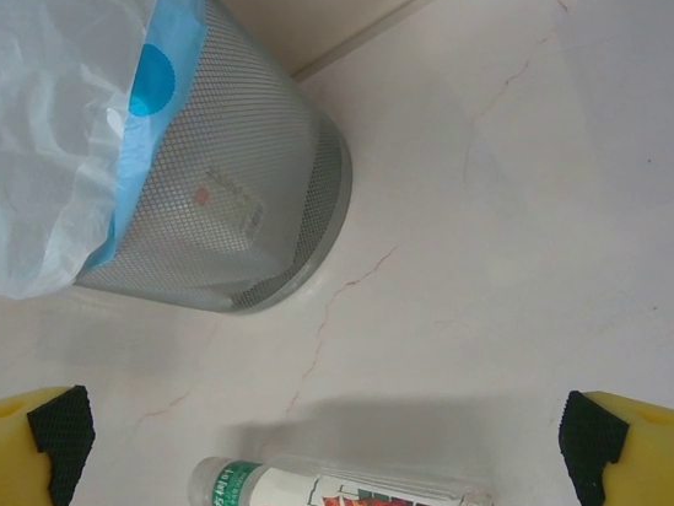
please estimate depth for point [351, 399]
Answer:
34.5 cm
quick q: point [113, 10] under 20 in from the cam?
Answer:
yes
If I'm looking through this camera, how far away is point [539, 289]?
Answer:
29.8 cm
